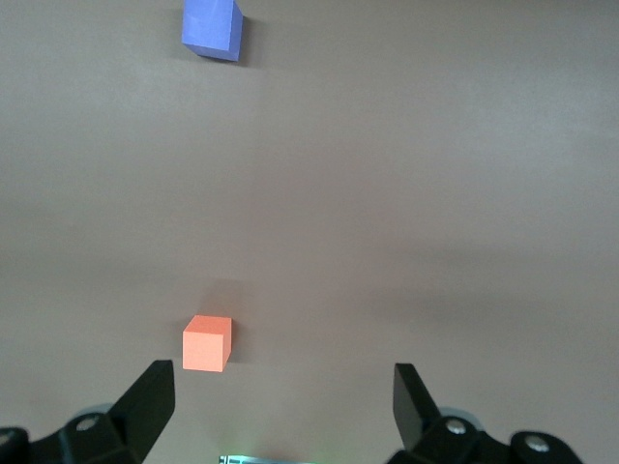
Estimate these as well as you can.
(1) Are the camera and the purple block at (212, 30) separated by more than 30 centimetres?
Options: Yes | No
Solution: Yes
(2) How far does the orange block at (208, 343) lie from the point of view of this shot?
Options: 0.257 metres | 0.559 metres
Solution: 0.559 metres
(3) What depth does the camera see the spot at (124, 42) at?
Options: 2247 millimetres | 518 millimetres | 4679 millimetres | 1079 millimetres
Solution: 518 millimetres
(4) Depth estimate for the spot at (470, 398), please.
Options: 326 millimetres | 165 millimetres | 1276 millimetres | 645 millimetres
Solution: 645 millimetres
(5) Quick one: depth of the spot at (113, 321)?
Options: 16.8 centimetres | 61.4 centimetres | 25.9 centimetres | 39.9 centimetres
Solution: 61.4 centimetres
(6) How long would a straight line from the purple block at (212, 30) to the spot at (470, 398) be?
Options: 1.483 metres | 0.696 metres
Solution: 0.696 metres
